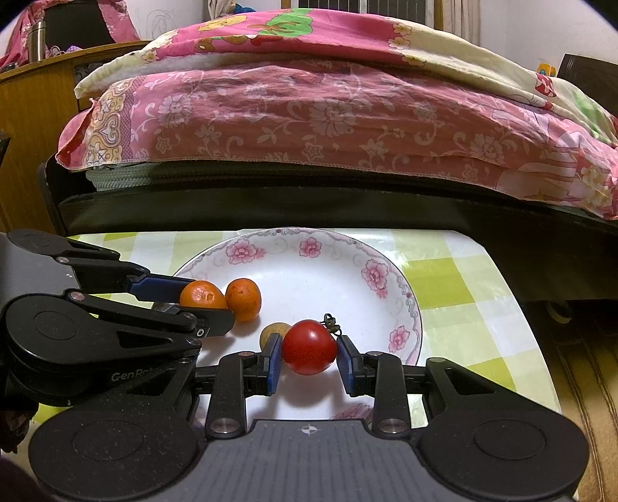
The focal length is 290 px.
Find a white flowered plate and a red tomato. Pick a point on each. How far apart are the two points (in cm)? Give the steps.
White flowered plate: at (308, 272), depth ≈ 23.5 cm
Red tomato: at (308, 347), depth ≈ 12.9 cm
Gap in the image plane ≈ 3.4 cm
Depth gap = 23.5 − 12.9 = 10.6 cm
Distance = √(gap in the image plane² + depth gap²) = √(3.4² + 10.6²) = 11.1 cm
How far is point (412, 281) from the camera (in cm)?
23.4
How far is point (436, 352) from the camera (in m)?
0.18
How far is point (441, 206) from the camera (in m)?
0.27
